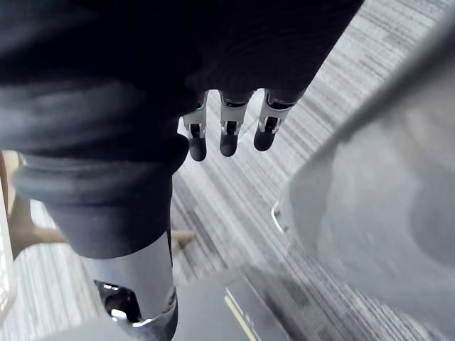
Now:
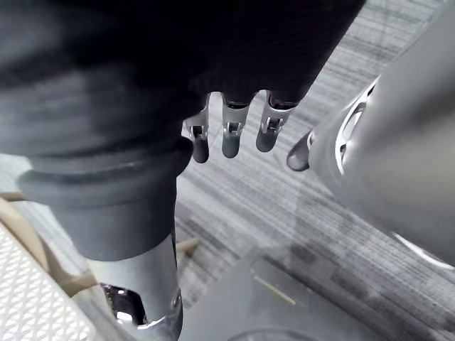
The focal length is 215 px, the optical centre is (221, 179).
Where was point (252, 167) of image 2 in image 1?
[272, 177]
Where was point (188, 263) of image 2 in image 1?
[178, 254]
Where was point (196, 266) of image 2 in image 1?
[184, 259]
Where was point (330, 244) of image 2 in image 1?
[330, 295]
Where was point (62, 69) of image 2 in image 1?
on the gripper
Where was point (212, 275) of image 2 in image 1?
[196, 274]
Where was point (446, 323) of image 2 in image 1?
out of view
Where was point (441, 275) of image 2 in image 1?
out of view
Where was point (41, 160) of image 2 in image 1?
on the gripper
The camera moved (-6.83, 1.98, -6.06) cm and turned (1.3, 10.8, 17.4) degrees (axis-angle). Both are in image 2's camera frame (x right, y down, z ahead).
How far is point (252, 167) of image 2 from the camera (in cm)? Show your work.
In image 1: (272, 177)
Lens distortion: small
Without the rotation = (272, 177) rotated by (-1.3, -10.8, -17.4) degrees = (229, 173)
Disparity in x = 229 - 252 = -23 px
Pixels from centre = 229 - 221 = 8 px
Depth = (focal length * move right - pixels from centre * move ahead) / disparity = (215 * (-6.83) - 8 * (-6.06)) / (-23) = (-1468.45 - (-48.48)) / (-23) = -1419.97 / (-23) = 61.7 cm
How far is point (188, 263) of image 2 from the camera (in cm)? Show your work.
In image 1: (178, 254)
Lens distortion: small
Without the rotation = (178, 254) rotated by (-1.3, -10.8, -17.4) degrees = (161, 279)
Disparity in x = 161 - 188 = -27 px
Pixels from centre = 161 - 221 = -60 px
Depth = (focal length * move right - pixels from centre * move ahead) / disparity = (215 * (-6.83) - (-60) * (-6.06)) / (-27) = (-1468.45 - 363.6) / (-27) = -1832.05 / (-27) = 67.9 cm
